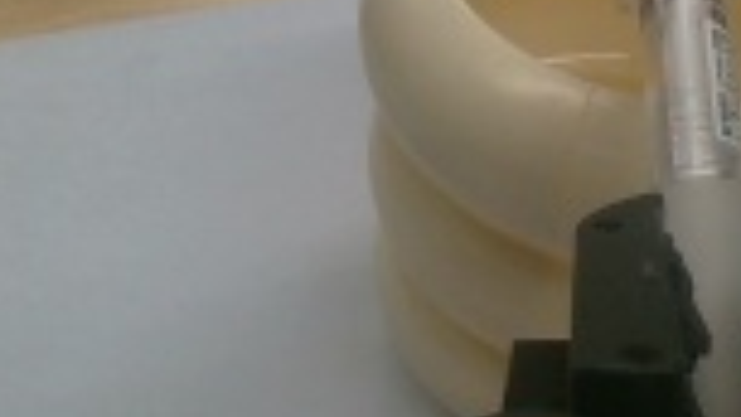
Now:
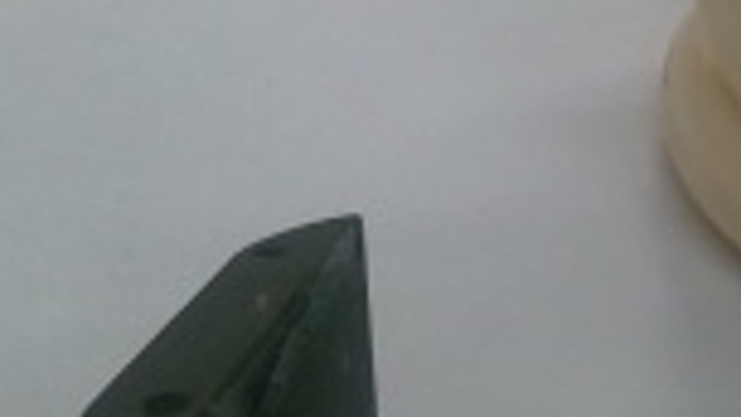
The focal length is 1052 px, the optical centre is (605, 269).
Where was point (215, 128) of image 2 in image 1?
out of view
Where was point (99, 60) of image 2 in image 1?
out of view
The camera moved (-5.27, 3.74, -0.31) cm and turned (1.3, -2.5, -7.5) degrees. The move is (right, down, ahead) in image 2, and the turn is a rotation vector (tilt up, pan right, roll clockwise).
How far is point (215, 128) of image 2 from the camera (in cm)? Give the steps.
Match in image 1: out of view, so can't triangulate
Estimated depth ~ 23.0 cm
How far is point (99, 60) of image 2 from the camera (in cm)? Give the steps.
Match in image 1: out of view, so can't triangulate
Estimated depth ~ 23.7 cm
